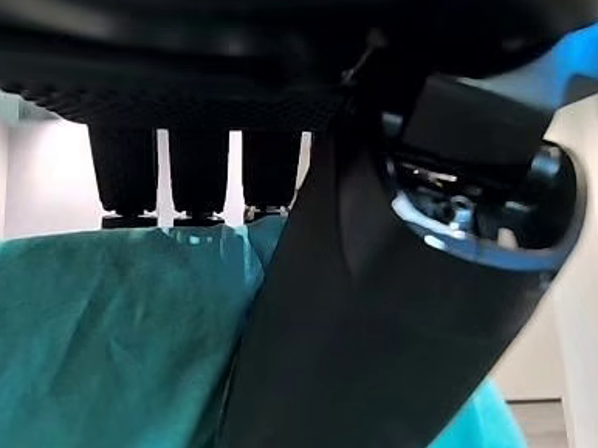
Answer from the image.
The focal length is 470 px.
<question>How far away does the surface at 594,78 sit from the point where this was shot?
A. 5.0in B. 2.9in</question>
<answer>B. 2.9in</answer>
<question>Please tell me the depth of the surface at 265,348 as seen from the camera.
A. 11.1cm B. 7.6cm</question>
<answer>B. 7.6cm</answer>
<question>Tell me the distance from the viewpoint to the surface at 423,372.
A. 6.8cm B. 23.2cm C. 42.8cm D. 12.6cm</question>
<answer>A. 6.8cm</answer>
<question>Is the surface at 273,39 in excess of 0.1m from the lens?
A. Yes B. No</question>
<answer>B. No</answer>
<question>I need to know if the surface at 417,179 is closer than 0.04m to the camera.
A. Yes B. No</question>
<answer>B. No</answer>
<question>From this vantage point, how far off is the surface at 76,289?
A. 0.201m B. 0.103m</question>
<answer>B. 0.103m</answer>
